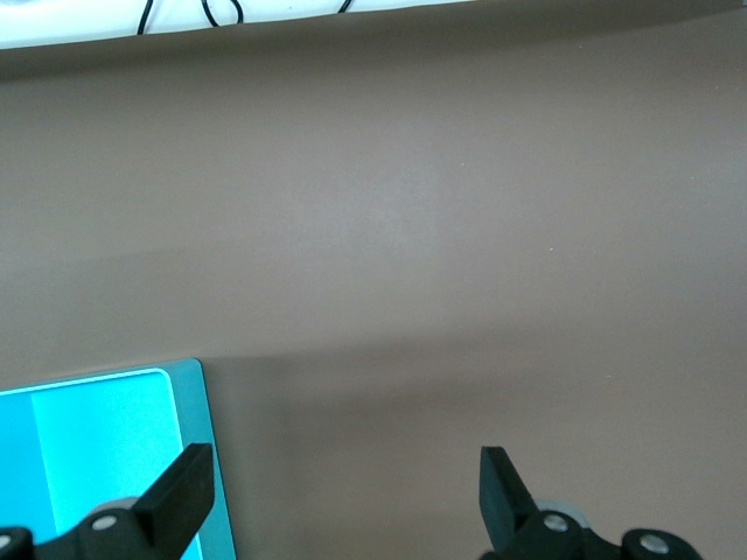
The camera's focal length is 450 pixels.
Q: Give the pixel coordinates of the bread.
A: Can't see any bread
